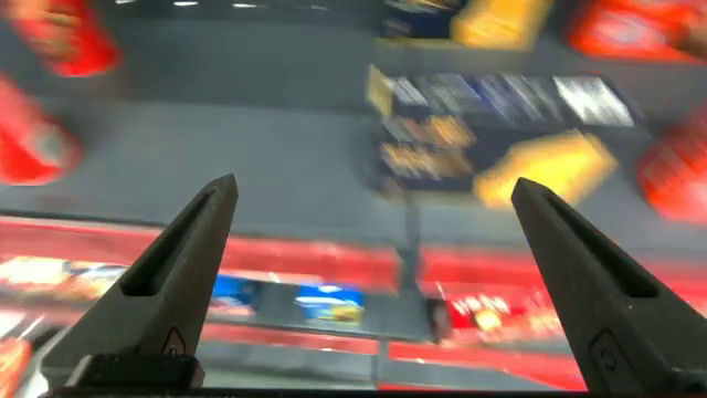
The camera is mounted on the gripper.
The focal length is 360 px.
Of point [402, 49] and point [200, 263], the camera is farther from point [402, 49].
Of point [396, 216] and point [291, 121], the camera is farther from point [291, 121].
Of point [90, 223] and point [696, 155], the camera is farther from point [90, 223].
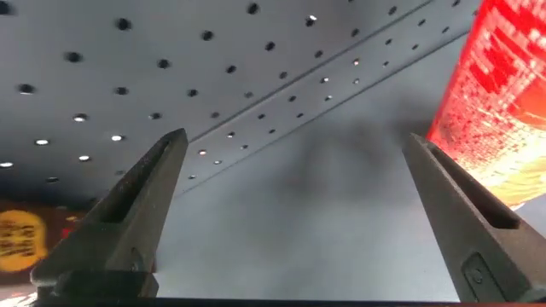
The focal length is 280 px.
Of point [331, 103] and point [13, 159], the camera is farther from point [331, 103].
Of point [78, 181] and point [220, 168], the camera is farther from point [220, 168].
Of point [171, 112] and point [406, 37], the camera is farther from point [406, 37].
